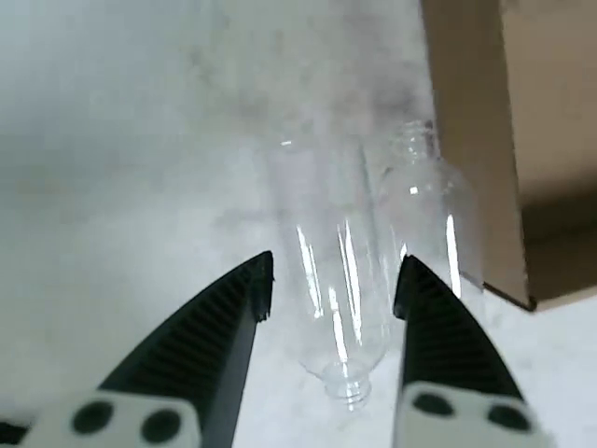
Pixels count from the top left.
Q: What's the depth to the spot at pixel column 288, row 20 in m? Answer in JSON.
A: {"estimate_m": 0.176}
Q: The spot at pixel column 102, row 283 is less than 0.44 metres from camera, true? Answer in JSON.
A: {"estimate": true}
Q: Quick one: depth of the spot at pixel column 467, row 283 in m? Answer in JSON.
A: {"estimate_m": 0.194}
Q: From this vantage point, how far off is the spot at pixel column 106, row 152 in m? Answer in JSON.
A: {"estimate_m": 0.179}
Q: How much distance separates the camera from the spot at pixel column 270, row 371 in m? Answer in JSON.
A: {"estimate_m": 0.197}
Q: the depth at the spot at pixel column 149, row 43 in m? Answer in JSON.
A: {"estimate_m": 0.172}
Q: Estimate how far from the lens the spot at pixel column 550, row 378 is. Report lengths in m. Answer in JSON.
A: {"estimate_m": 0.215}
